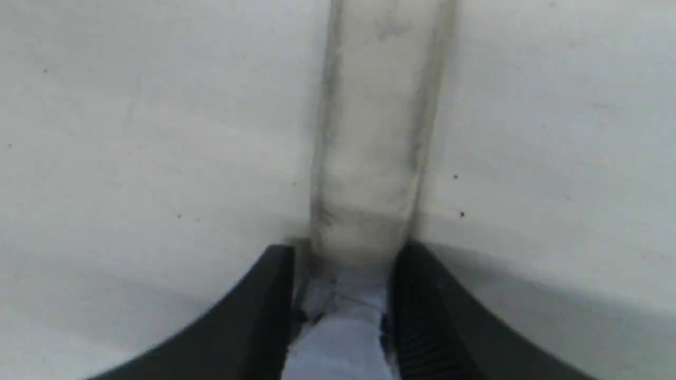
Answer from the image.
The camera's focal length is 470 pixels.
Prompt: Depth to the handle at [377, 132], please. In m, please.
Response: ~0.104 metres.

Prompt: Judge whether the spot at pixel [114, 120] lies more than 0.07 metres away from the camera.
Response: Yes.

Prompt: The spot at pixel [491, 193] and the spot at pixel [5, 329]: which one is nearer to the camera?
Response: The spot at pixel [491, 193].

